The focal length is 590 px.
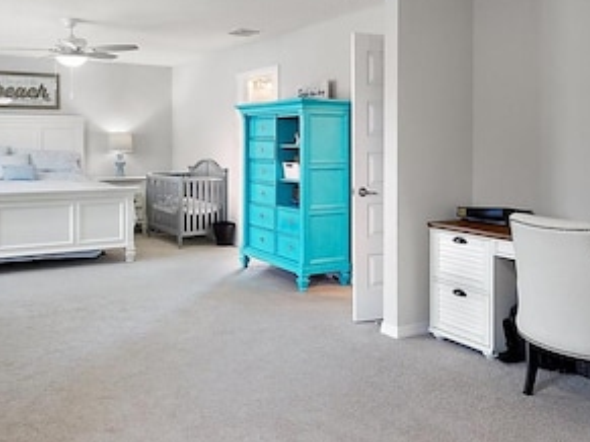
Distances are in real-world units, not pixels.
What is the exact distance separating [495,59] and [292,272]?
8.13 feet

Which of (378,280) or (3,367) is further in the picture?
(378,280)

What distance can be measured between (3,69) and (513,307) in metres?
6.37

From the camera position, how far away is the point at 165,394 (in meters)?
2.96

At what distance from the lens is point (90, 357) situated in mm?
3353

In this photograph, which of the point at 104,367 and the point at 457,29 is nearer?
the point at 104,367

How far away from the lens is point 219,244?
7064 millimetres

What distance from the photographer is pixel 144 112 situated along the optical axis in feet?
26.7

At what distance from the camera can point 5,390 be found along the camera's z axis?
2894 mm

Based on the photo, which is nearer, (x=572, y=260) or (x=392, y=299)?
(x=572, y=260)

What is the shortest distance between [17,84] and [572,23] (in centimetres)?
629

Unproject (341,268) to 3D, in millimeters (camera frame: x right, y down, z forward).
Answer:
(367, 383, 5315)

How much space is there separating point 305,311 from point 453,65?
6.59ft

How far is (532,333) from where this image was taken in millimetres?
3075

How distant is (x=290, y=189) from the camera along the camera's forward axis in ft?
18.2

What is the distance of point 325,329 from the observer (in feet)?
13.4

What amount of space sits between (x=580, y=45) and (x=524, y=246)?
55.5 inches

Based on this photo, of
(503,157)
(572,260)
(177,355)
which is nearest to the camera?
(572,260)

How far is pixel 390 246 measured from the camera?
3.95 meters

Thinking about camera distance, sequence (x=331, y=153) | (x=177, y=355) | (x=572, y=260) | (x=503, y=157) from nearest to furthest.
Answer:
(x=572, y=260) < (x=177, y=355) < (x=503, y=157) < (x=331, y=153)

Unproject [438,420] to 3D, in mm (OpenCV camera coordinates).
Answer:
(609, 860, 2884)

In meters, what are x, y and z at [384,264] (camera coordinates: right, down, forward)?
(0.56, 0.27, 4.14)

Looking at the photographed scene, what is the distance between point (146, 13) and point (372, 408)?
143 inches
